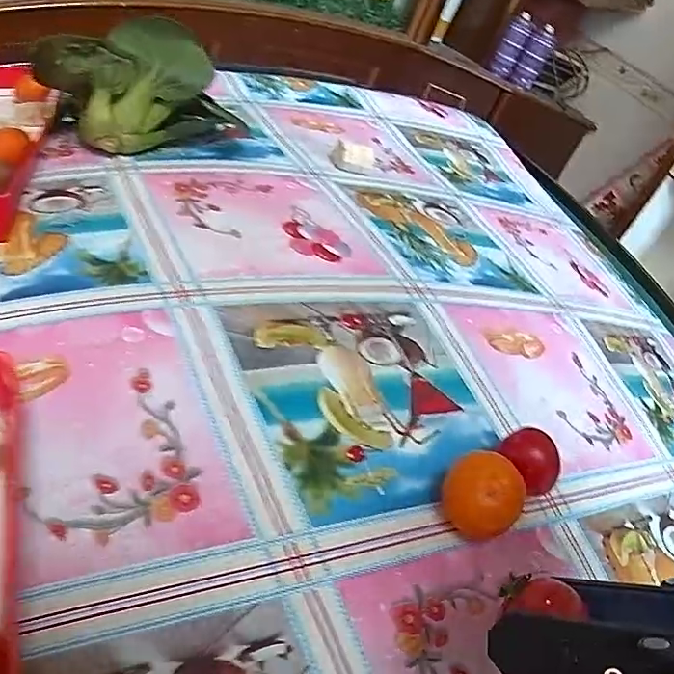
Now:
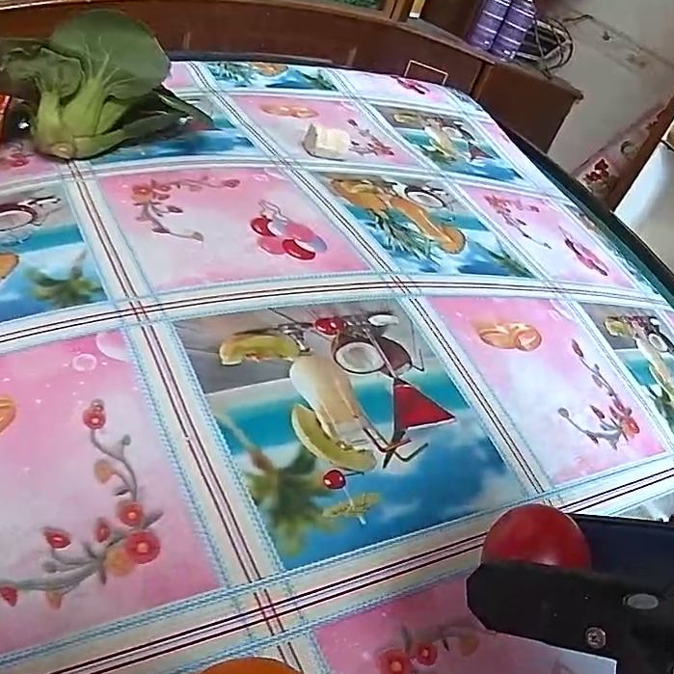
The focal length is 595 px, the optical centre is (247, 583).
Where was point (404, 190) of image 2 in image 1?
[422, 206]
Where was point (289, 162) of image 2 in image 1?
[318, 173]
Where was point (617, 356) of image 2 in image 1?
[614, 370]
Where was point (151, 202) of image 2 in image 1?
[192, 200]
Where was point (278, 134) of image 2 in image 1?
[307, 146]
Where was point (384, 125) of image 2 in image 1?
[405, 145]
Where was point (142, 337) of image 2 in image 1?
[185, 317]
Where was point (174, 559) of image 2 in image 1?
[212, 511]
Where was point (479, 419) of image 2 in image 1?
[486, 414]
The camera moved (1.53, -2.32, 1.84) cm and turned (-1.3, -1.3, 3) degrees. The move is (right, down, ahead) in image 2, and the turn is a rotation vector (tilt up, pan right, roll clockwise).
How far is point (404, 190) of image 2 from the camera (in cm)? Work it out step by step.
In image 1: (422, 206)
Lens distortion: too large to triangulate
Estimated depth: about 35.4 cm
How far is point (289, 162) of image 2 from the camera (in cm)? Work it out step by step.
In image 1: (318, 173)
Lens distortion: too large to triangulate
Estimated depth: about 34.1 cm
